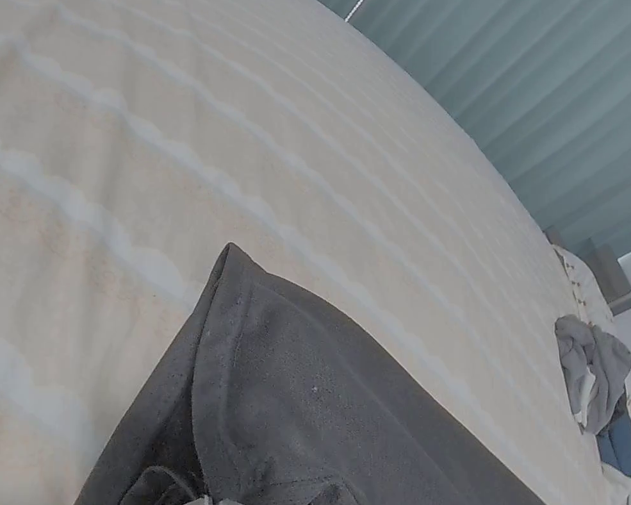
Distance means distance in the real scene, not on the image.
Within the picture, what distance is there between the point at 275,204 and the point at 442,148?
54.9 centimetres

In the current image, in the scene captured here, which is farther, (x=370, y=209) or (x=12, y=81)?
(x=370, y=209)

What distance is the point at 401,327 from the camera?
236 millimetres

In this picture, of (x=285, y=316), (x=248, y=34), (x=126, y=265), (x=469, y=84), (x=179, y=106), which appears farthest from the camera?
(x=469, y=84)

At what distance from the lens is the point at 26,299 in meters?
0.091

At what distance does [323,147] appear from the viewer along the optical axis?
30.8 centimetres

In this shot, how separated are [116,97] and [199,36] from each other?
16.8 cm

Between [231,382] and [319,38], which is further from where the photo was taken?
[319,38]

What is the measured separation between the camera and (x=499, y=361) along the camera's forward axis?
33.8cm

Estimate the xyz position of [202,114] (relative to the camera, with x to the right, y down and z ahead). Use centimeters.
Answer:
(-7.3, -10.0, 22.4)

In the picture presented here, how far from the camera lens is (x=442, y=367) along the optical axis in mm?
249

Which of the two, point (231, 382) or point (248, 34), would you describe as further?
point (248, 34)

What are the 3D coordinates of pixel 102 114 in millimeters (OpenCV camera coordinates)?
(-115, -87, 166)

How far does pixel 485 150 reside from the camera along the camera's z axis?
1.532 metres

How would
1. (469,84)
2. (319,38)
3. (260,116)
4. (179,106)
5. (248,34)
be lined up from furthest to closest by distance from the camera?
(469,84) > (319,38) > (248,34) > (260,116) > (179,106)

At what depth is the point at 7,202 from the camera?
104 mm

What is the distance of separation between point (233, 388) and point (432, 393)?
161 millimetres

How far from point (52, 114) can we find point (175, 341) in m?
0.145

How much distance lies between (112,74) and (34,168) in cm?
10.7

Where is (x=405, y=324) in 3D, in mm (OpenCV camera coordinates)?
(66, 49, 241)

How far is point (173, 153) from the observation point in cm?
18.5

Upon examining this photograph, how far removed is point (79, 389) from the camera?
0.087 m

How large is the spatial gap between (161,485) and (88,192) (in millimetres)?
132
